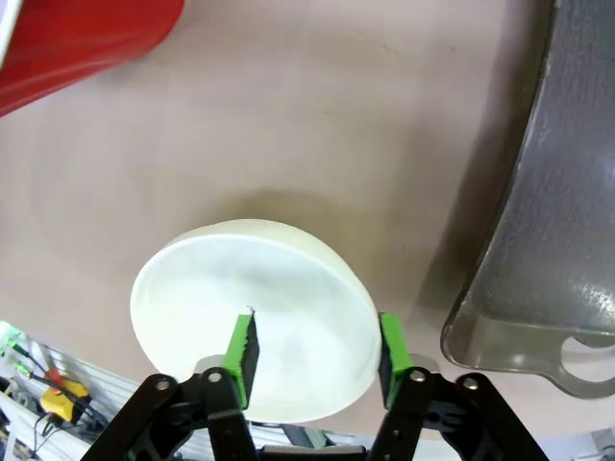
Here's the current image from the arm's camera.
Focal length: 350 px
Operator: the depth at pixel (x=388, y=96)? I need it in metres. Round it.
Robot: 0.14 m.
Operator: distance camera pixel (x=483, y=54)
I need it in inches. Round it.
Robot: 5 in.
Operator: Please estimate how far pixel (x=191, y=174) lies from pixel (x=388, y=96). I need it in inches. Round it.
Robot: 4 in.
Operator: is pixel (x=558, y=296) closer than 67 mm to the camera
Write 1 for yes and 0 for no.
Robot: 0
